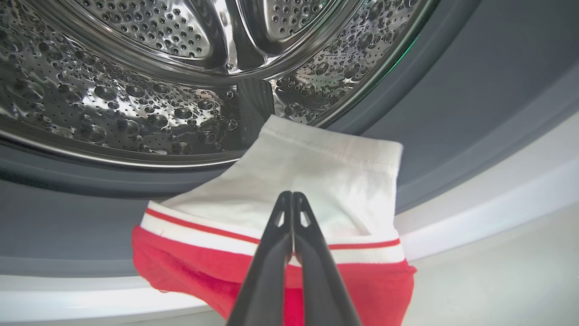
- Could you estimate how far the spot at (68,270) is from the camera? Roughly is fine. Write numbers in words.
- One hundred twenty-one millimetres.
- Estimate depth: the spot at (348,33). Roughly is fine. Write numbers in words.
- Three hundred twenty-one millimetres.
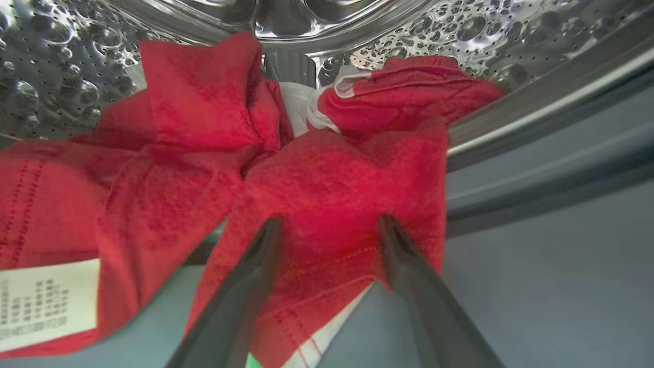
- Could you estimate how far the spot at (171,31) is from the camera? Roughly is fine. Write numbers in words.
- Two hundred sixty-three millimetres.
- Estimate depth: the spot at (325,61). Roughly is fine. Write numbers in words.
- Two hundred ninety-two millimetres.
